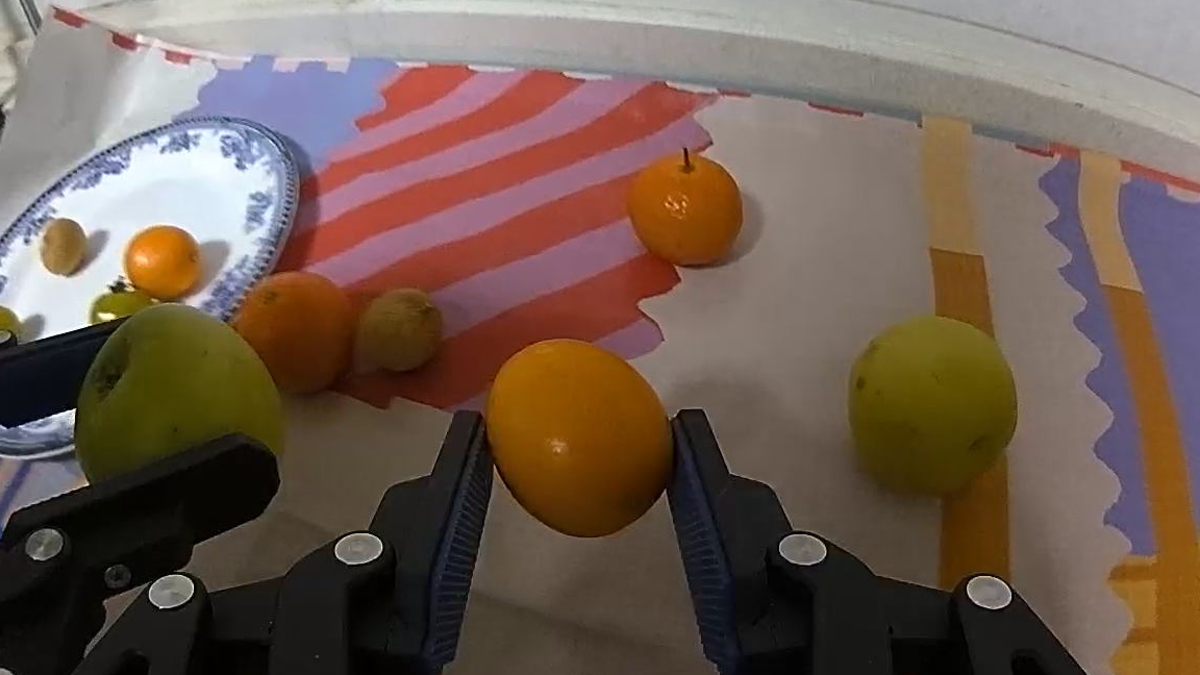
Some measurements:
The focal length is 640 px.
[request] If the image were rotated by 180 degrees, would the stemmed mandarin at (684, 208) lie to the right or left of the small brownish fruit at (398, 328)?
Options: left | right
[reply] left
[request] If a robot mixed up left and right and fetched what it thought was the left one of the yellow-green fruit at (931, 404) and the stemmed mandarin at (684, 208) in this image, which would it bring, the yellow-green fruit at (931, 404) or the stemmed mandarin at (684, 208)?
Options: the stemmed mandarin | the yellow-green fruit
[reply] the yellow-green fruit
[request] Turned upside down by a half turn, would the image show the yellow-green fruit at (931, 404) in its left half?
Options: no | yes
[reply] yes
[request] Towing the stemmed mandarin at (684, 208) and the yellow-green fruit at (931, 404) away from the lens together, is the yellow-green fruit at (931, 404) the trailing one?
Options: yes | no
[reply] yes
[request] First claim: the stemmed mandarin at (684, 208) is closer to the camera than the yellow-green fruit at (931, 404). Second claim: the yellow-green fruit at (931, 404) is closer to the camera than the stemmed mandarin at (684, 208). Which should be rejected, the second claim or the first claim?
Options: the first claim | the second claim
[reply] the first claim
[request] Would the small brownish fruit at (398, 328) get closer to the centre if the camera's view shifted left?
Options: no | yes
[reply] yes
